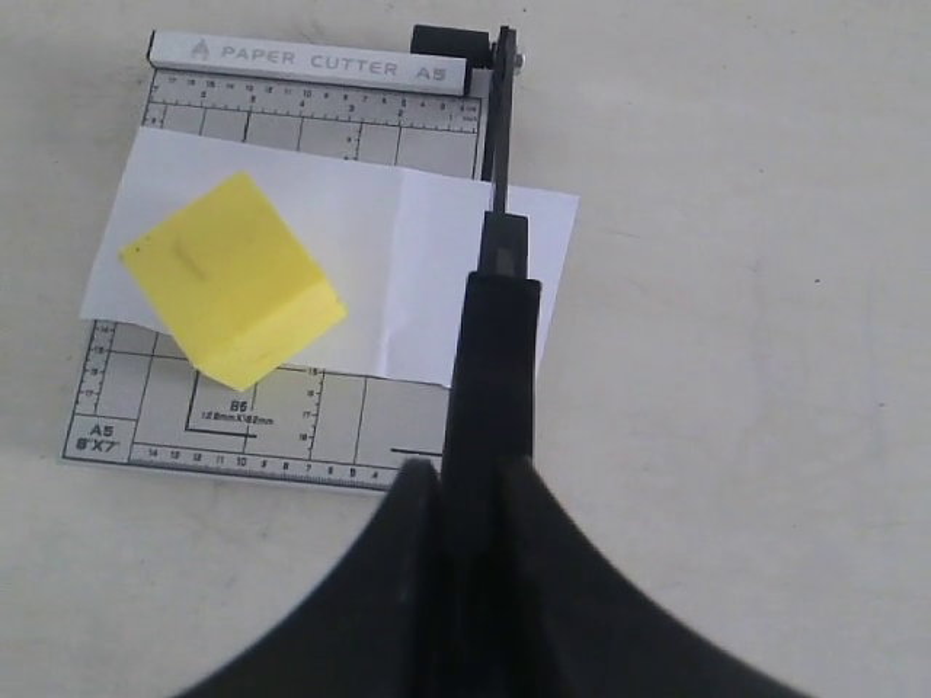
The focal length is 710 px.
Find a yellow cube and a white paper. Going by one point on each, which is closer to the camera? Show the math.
Yellow cube: pixel (227, 277), depth ≈ 27.9 cm
White paper: pixel (393, 233), depth ≈ 34.7 cm
Compare the depths: 27.9 < 34.7
Closer: yellow cube
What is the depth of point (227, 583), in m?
0.343
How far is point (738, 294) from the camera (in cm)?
37.5
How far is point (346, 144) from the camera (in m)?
0.359
